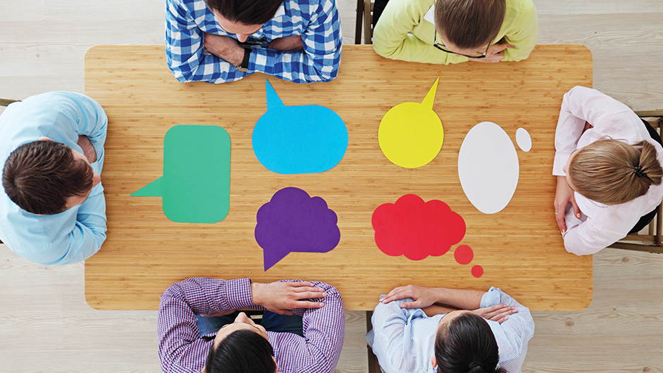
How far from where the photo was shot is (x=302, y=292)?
1359 millimetres

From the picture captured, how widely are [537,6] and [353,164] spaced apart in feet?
5.05

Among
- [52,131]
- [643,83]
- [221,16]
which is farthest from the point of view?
[643,83]

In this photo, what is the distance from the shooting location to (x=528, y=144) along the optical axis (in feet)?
4.58

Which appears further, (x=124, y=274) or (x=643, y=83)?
(x=643, y=83)

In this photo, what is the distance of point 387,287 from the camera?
140cm

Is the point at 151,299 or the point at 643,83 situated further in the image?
the point at 643,83

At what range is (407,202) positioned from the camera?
4.55ft

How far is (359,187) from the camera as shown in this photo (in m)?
1.40

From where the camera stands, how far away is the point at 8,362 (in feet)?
6.91

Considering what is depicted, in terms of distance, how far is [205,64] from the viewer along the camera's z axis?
1.35m

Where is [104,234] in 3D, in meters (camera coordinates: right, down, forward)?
(-0.76, 0.16, 1.36)

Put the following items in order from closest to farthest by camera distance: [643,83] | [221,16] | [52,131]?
[221,16], [52,131], [643,83]

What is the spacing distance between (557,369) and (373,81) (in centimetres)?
177

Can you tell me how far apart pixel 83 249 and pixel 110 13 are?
4.70ft

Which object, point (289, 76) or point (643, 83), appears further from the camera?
point (643, 83)

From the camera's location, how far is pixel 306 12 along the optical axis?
123 centimetres

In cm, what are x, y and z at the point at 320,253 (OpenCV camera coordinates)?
(-4, 23, 139)

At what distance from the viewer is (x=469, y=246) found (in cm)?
139

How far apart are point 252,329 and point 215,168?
0.55 meters

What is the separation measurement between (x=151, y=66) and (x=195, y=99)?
0.62 ft

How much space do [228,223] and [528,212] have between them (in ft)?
3.42

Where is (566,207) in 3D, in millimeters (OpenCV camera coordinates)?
(822, 74, 1393)
